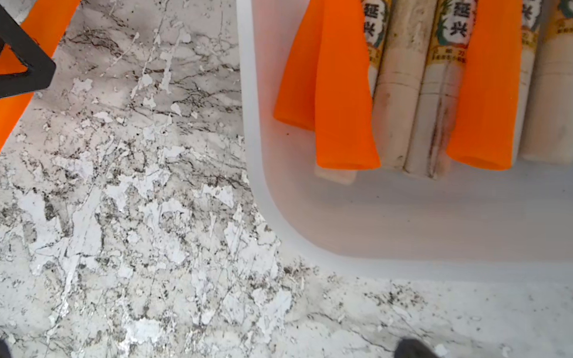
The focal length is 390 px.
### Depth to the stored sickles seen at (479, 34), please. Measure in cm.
24.5 cm

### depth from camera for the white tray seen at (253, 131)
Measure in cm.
19.3 cm

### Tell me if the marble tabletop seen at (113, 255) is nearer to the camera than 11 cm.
nope

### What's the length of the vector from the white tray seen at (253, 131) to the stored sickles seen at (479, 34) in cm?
14.1 cm

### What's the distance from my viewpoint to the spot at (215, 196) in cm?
26.3 cm

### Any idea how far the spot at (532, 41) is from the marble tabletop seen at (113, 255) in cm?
28.2 cm

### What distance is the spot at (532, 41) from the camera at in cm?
26.0 cm

